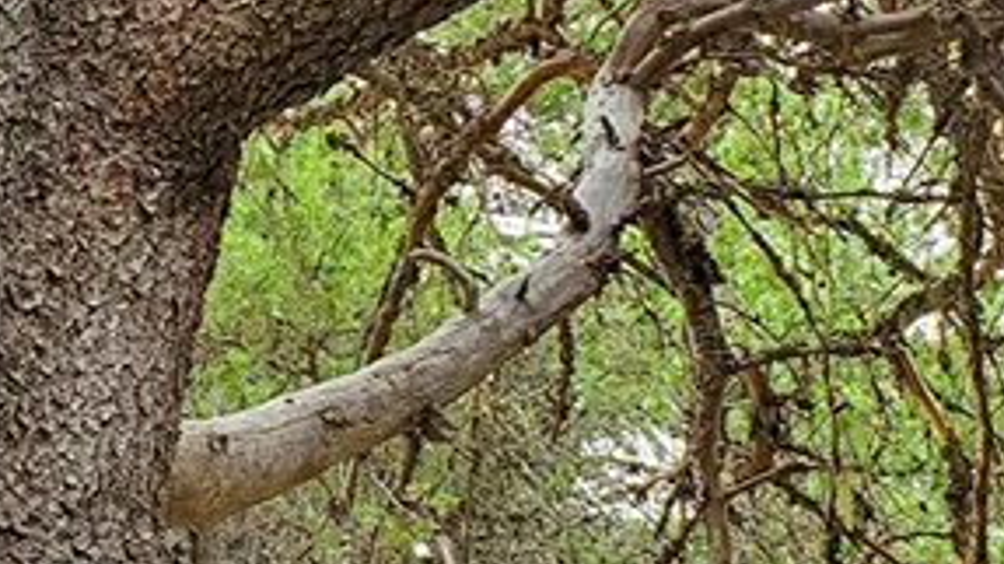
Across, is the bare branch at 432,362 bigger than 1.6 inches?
yes

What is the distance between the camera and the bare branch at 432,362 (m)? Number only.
3.000

